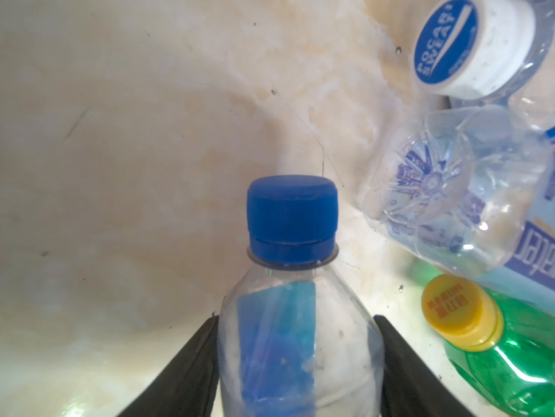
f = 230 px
Prompt: i need the depth for the spot at (193, 202)
Roughly is fine. Write numbers in words.
Response: ninety-seven millimetres

Prompt: i need the depth for the spot at (179, 257)
Roughly is fine. Write numbers in words.
Response: one hundred one millimetres

Prompt: i need the depth for the spot at (547, 374)
Roughly is fine. Write numbers in words.
Response: one hundred six millimetres

Prompt: i need the depth for the spot at (164, 27)
Roughly is fine. Write numbers in words.
Response: eighty millimetres

